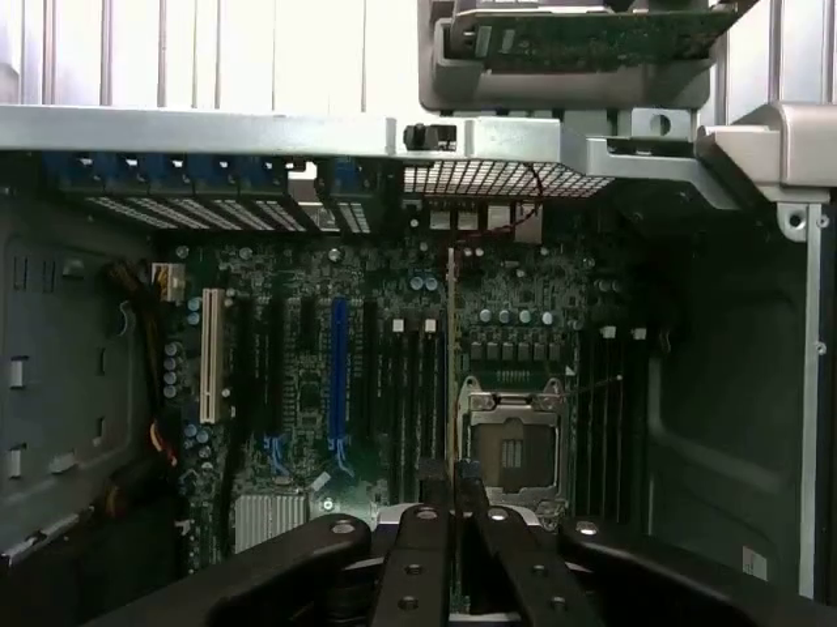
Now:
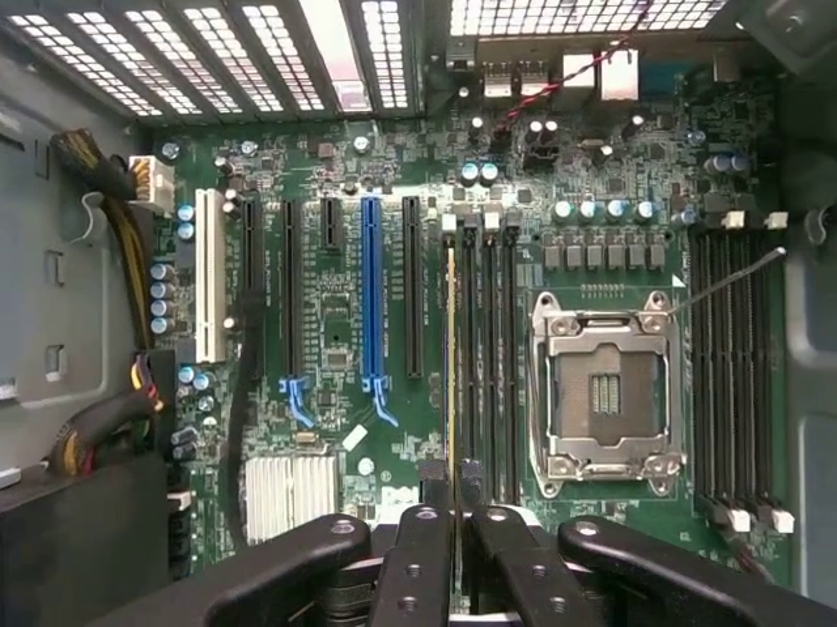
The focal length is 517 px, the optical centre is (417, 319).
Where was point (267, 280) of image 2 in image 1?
[256, 357]
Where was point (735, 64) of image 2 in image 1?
[614, 218]
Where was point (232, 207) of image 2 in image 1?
[231, 302]
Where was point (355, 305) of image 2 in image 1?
[324, 379]
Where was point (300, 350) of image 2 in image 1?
[280, 413]
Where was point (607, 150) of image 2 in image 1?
[520, 273]
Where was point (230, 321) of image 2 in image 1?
[227, 391]
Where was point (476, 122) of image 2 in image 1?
[423, 246]
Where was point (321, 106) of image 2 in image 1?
[303, 229]
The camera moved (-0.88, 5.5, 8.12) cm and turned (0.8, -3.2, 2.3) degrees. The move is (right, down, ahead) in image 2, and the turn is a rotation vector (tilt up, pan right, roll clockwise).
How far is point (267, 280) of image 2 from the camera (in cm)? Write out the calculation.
Same point in image 1: (256, 357)
Lens distortion: small
Without the rotation = (256, 357) rotated by (-0.8, 3.2, -2.3) degrees = (289, 369)
Shift in y = 369 - 280 = 89 px
Pixels from centre = 369 - 319 = 50 px
Depth = (focal length * move down - pixels from centre * move ahead) / shift = (517 * 5.5 - 50 * 8.12) / 89 = (2843.5 - 406) / 89 = 2437.5 / 89 = 27.4 cm
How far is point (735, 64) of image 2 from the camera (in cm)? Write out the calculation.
Same point in image 1: (614, 218)
Lens distortion: small
Without the rotation = (614, 218) rotated by (-0.8, 3.2, -2.3) degrees = (643, 215)
Shift in y = 215 - 64 = 151 px
Pixels from centre = 215 - 319 = -104 px
Depth = (focal length * move down - pixels from centre * move ahead) / shift = (517 * 5.5 - (-104) * 8.12) / 151 = (2843.5 - (-844.48)) / 151 = 3687.98 / 151 = 24.4 cm
